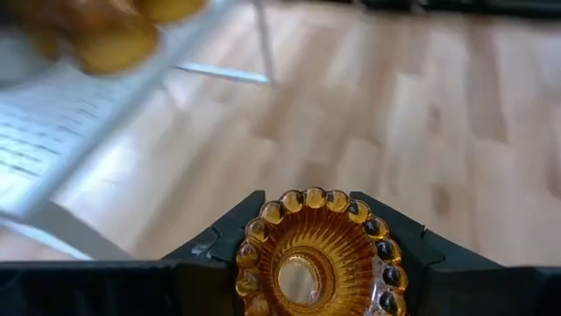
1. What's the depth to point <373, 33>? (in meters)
0.498 m
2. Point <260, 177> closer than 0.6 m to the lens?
Yes
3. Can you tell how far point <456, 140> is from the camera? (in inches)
13.5 in
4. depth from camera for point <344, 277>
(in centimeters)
8.2 cm
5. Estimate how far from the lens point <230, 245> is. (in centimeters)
6.6 cm
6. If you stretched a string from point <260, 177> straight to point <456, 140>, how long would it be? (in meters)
0.242 m
